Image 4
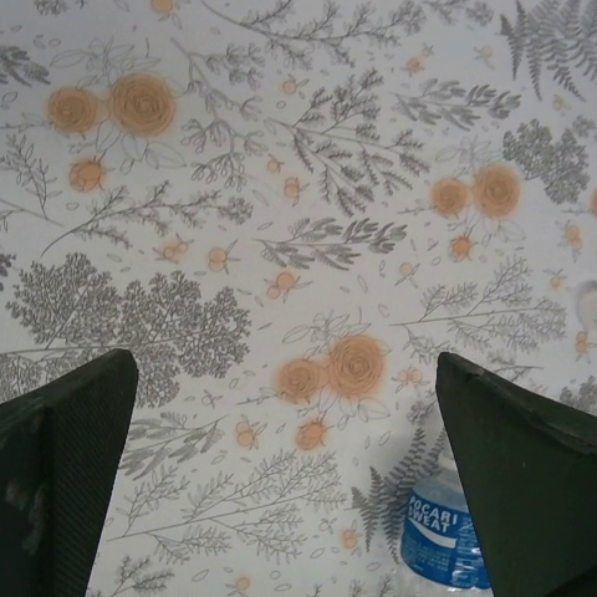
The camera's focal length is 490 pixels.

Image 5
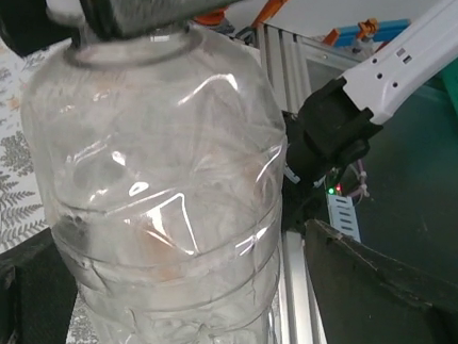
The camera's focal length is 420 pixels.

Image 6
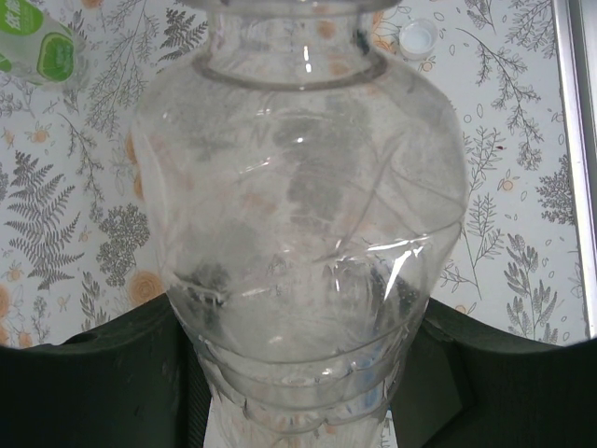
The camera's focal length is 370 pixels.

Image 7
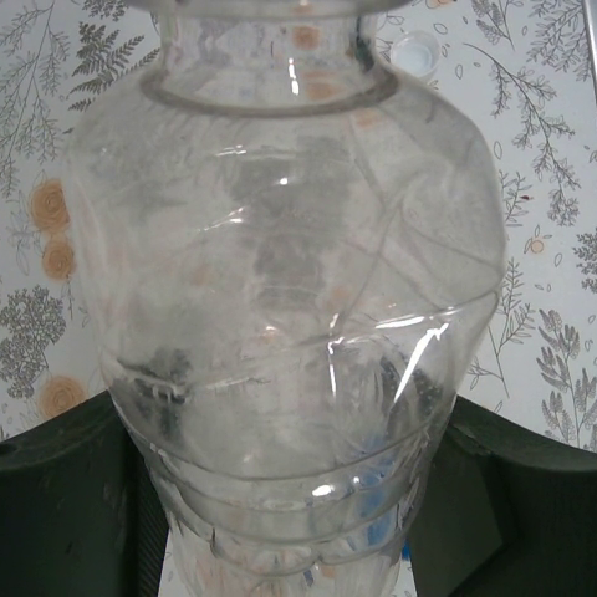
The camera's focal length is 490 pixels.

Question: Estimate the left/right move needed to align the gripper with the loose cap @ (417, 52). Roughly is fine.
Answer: 8cm right

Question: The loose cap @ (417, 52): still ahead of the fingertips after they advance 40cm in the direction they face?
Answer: no

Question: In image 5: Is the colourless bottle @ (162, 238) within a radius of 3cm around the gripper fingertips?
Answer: no

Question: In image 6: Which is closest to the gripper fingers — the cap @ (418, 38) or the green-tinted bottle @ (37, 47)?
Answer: the cap

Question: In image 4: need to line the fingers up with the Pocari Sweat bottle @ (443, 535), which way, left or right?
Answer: right

